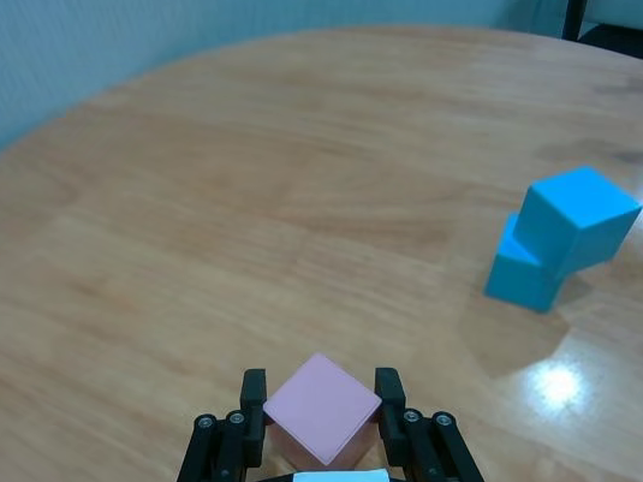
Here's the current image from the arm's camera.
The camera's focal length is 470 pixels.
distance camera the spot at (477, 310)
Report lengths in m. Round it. Roughly 0.23 meters.
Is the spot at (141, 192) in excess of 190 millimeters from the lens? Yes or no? yes
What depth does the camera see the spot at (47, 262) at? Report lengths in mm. I'd say 274 millimeters.
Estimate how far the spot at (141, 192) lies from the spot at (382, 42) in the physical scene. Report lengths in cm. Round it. Around 28 centimeters, point to point.
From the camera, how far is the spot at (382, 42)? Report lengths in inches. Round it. Roughly 18 inches from the viewpoint.
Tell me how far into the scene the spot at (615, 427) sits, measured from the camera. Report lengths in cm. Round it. Close to 19 centimeters.
